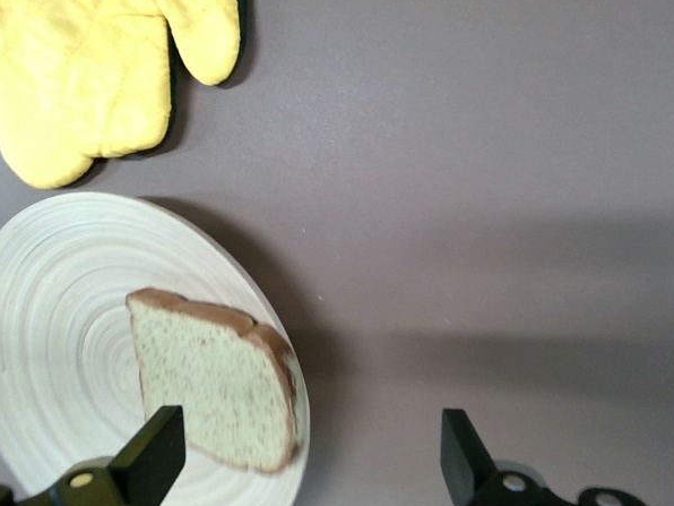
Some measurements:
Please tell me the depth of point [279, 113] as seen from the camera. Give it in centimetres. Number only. 28.8
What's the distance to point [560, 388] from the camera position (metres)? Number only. 0.266
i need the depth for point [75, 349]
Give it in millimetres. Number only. 353
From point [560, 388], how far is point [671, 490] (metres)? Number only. 0.088
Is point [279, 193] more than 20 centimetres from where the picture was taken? yes
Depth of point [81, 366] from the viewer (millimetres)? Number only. 355
